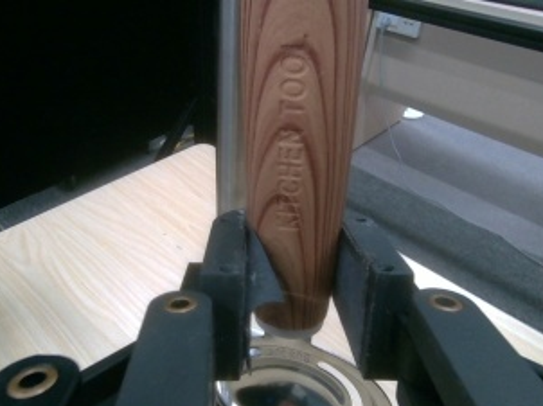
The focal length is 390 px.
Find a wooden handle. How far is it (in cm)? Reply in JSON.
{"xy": [302, 36], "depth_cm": 7.3}
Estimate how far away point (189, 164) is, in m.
0.643
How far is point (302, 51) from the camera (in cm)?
7.4
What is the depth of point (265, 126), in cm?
8.2
